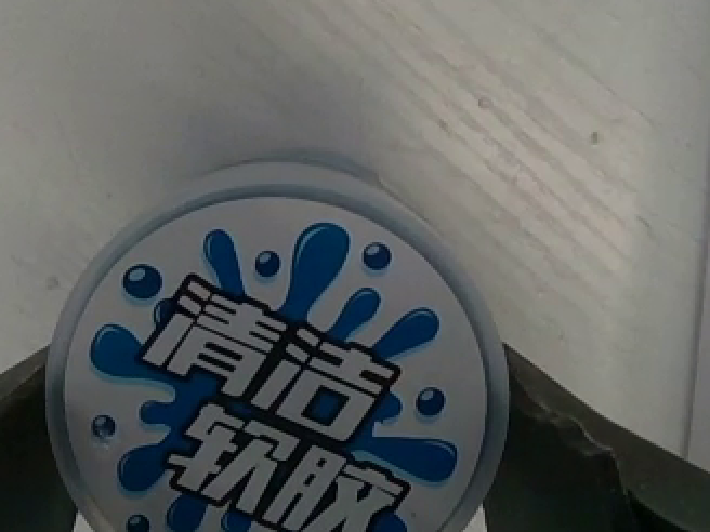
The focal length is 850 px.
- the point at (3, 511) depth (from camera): 0.085 m
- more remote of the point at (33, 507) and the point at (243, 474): the point at (243, 474)
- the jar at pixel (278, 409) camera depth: 0.114 m
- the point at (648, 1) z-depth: 0.174 m
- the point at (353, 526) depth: 0.117 m
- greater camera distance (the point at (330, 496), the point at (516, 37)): the point at (516, 37)
